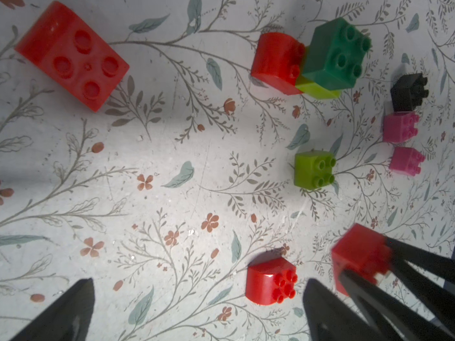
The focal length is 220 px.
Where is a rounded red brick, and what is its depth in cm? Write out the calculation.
Location: (271, 282)
Edges: (245, 286), (297, 277)
Span in the image = sqrt((297 - 245)^2 + (286 - 277)^2) = 53 px
Physical span: about 5.3 cm
Distance = focal length * physical span / span in the image = 220 * 5.3 / 53 = 22.0 cm
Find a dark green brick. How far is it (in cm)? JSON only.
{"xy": [336, 54], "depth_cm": 13.8}
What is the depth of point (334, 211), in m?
0.267
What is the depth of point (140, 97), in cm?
14.7
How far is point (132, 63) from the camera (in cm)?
14.1
